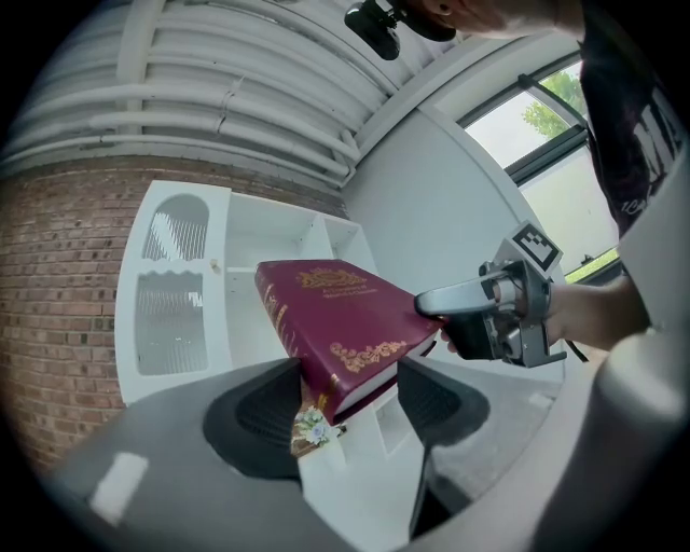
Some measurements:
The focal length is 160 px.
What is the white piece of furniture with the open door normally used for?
It is a cabinet, normally used for storing or displaying things on its shelves.

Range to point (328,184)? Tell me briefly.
Close to 1.244 meters.

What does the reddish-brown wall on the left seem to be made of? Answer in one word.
Brick

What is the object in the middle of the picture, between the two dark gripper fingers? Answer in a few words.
A thick maroon book

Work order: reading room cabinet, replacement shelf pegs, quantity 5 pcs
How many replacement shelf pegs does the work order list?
The work order lists 5 replacement shelf pegs.

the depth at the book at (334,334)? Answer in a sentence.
The book at (334,334) sits about 0.095 meters away.

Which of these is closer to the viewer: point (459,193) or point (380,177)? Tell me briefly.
Point (459,193).

